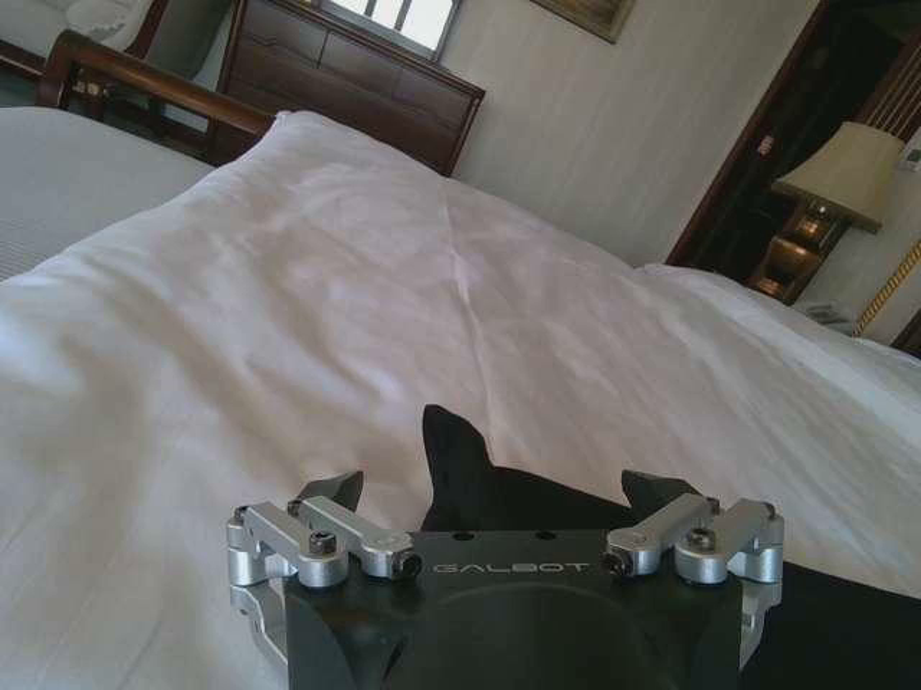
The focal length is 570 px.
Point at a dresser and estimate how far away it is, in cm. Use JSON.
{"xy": [295, 56], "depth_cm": 255.4}
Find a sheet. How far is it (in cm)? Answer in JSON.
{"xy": [251, 338], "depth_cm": 34.9}
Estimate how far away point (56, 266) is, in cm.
33.6
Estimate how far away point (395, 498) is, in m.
0.269
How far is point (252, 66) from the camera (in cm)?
255.5
